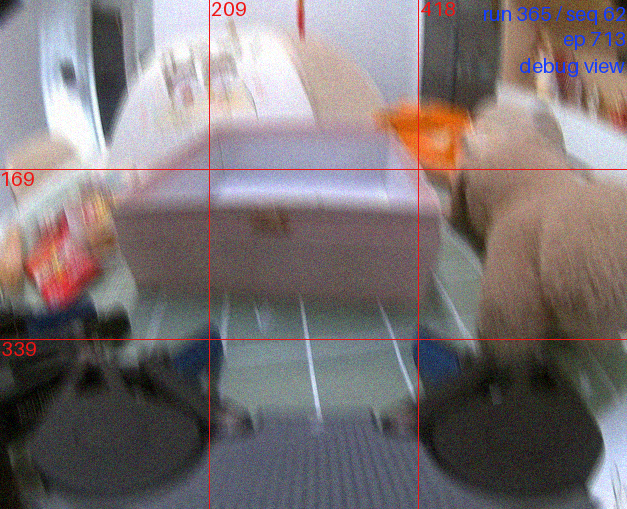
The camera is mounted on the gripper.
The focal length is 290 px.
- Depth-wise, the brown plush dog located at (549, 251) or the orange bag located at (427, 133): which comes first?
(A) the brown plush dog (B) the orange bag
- A
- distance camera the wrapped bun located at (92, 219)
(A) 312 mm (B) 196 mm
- B
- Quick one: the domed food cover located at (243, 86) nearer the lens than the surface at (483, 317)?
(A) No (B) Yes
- A
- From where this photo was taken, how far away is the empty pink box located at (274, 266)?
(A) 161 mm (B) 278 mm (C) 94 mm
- A
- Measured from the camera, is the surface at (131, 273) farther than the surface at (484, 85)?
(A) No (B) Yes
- A
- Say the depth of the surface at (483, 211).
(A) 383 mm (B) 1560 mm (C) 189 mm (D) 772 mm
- C
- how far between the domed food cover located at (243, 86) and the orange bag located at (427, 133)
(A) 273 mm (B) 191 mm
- A
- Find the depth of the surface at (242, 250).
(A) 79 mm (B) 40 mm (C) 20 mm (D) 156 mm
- D
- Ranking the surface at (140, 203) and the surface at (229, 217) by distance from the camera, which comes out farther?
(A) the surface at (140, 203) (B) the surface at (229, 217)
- A
